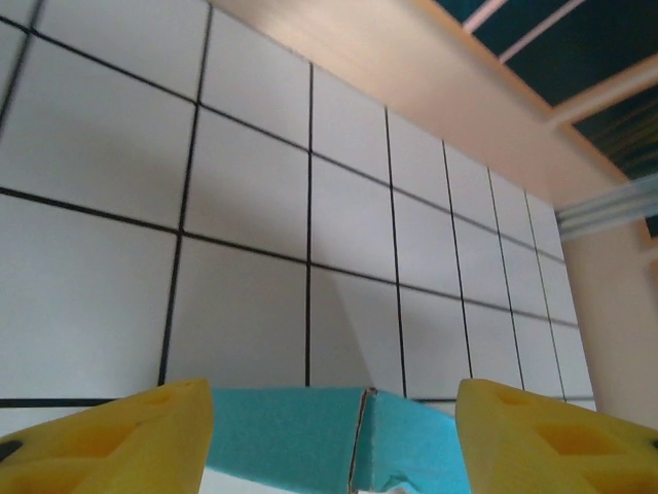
Q1. What distance lies between the teal box at (295,439) and the tips of the gripper in cm? Roughly is fine. Don't use digits.
A1. five centimetres

